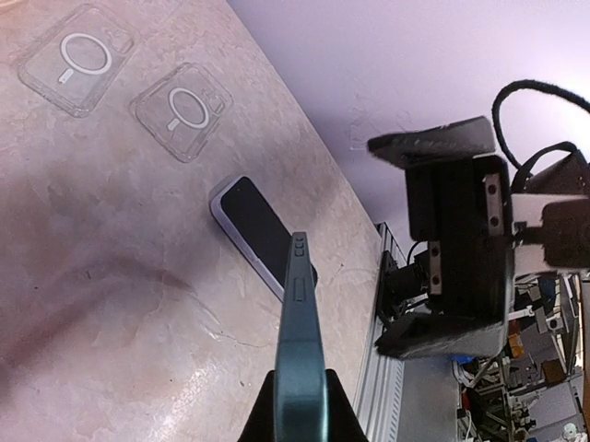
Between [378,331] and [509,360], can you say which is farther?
[509,360]

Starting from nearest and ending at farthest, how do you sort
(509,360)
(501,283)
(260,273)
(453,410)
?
(501,283)
(260,273)
(453,410)
(509,360)

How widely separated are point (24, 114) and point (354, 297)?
45.4 centimetres

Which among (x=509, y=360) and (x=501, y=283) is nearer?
(x=501, y=283)

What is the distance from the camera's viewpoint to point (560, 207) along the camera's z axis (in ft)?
0.417

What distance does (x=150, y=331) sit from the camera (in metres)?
0.194

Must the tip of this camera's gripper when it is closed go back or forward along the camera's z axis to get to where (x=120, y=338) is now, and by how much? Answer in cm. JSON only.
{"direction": "forward", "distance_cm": 7.9}

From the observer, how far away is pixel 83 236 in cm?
17.9

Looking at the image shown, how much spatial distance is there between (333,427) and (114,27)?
1.262 feet

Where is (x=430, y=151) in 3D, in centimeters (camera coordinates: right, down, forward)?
(6.3, -3.3, 14.3)

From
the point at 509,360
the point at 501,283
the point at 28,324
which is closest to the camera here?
the point at 28,324

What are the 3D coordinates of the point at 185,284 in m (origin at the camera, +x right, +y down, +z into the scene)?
(-0.084, 0.048, 0.236)

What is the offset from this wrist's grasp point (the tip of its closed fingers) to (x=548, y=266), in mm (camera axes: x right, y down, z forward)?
(130, -27, 39)

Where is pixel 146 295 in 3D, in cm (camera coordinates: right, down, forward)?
(-10.2, 5.0, 20.3)

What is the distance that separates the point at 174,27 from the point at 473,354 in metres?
0.478

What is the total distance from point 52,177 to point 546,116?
0.833 metres

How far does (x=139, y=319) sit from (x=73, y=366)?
0.058 m

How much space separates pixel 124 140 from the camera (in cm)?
23.8

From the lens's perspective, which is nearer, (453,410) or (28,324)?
(28,324)

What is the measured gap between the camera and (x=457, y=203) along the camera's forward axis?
0.190 m

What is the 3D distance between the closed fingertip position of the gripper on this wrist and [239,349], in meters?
0.173

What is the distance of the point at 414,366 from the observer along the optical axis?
55.7 centimetres

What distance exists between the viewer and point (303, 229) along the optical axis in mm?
428

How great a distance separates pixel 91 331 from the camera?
0.522ft

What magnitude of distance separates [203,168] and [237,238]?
7.7 centimetres

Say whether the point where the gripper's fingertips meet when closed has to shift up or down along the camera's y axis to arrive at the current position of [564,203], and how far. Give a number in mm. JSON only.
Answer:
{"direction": "up", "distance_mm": 60}

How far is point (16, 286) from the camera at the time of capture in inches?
5.10
